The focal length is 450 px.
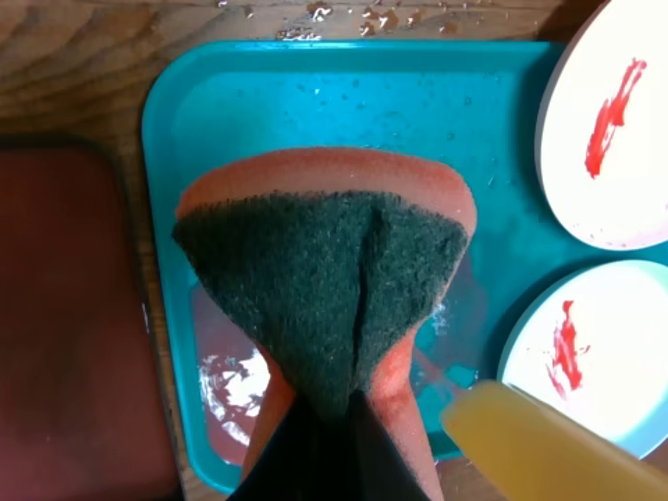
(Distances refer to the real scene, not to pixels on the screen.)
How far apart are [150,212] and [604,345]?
0.357 metres

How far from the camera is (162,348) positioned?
0.940 feet

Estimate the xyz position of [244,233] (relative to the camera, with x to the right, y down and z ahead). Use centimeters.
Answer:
(-1.7, -0.3, 8.4)

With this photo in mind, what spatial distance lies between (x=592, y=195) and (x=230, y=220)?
31.0cm

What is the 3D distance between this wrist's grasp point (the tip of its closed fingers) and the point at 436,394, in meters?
0.282

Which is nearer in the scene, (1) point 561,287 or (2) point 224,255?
(2) point 224,255

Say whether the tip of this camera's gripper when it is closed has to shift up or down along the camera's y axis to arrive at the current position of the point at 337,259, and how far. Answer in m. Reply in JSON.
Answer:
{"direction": "up", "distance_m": 0.032}

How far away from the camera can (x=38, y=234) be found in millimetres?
248

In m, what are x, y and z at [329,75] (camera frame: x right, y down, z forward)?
(-0.003, -0.100, 0.260)

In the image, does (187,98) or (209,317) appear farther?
(209,317)

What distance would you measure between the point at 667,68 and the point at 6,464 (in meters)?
0.497

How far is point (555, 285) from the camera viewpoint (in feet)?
1.108

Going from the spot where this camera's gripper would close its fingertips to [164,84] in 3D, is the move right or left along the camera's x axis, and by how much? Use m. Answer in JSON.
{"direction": "left", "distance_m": 0.086}

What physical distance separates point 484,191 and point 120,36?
0.775 ft

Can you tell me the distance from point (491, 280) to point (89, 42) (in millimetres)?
291

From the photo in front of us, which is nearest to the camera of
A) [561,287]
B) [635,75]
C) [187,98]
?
[187,98]

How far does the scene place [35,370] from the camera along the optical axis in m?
0.271

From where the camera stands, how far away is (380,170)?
8.9 centimetres

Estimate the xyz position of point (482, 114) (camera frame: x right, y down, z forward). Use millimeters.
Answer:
(94, -87, 289)

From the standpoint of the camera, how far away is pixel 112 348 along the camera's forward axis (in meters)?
0.278

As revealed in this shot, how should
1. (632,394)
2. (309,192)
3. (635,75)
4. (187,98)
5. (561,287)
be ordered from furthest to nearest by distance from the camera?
(632,394) → (561,287) → (635,75) → (187,98) → (309,192)

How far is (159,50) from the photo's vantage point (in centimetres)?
23.7

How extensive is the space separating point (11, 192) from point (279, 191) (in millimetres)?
226

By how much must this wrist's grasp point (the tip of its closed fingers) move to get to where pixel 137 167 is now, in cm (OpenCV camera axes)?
(-10.8, -8.0, 15.6)

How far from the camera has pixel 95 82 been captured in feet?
0.770

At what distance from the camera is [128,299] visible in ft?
0.890
